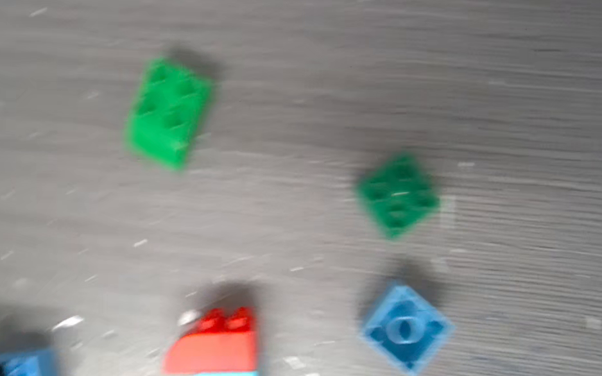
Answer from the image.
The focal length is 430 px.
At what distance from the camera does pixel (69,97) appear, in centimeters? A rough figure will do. 24 cm.
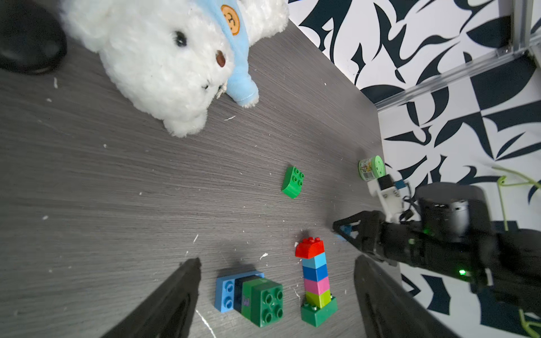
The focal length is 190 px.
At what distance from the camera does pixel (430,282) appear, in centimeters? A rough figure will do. 64 cm.
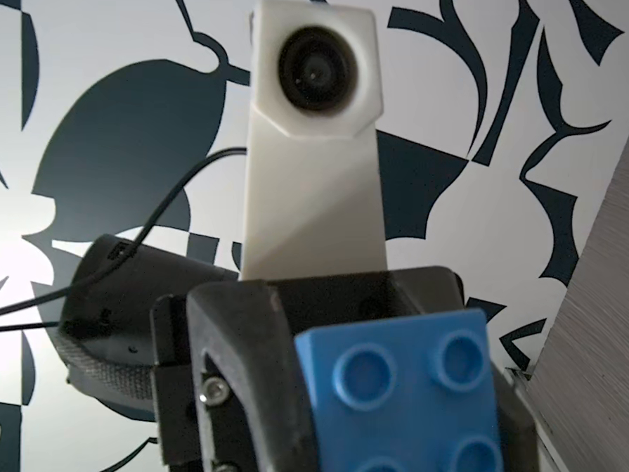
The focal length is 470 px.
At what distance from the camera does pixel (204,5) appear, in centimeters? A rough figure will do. 58 cm.
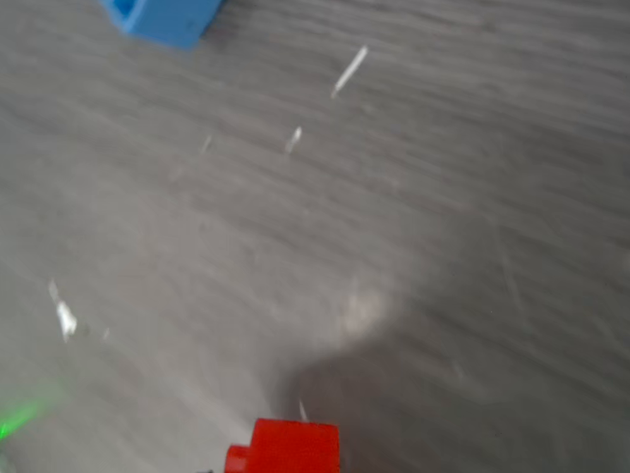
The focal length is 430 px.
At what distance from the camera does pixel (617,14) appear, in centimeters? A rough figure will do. 7 cm.
